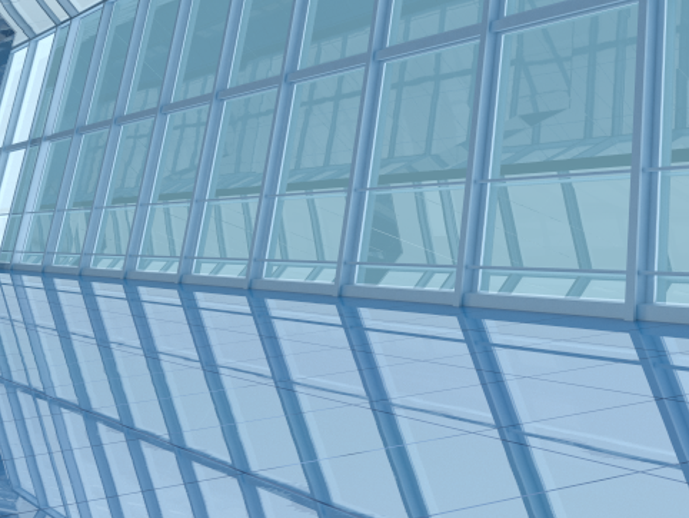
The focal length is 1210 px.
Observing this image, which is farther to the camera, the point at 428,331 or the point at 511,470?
the point at 428,331

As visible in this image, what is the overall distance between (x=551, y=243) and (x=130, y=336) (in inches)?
1425

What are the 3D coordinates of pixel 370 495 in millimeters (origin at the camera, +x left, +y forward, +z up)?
(-73, 4607, -721)

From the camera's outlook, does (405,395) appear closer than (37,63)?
Yes

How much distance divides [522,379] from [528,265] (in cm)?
3798

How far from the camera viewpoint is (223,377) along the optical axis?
7590 mm

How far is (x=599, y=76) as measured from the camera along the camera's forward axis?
4740 centimetres

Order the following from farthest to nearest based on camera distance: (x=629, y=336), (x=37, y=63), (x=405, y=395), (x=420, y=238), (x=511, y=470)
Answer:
1. (x=420, y=238)
2. (x=37, y=63)
3. (x=629, y=336)
4. (x=405, y=395)
5. (x=511, y=470)

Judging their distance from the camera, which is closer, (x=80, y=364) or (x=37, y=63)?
(x=80, y=364)

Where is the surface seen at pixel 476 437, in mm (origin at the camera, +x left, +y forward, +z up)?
(-507, 5466, -640)

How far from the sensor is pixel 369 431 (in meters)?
5.72

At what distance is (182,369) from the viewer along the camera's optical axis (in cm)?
801

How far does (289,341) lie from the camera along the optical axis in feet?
29.9

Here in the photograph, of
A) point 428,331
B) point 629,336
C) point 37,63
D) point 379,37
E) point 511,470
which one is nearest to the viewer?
point 511,470

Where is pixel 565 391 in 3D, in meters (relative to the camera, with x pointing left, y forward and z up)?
(-1.01, 6.40, -0.55)

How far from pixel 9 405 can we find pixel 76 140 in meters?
14.9

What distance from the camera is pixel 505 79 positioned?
44.5m

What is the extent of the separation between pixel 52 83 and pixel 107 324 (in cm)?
3159

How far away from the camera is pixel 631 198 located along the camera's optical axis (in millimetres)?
9081

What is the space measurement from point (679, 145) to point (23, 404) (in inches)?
1772

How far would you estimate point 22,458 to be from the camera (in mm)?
5592

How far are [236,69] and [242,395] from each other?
1229 inches

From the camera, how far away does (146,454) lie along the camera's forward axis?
18.1ft
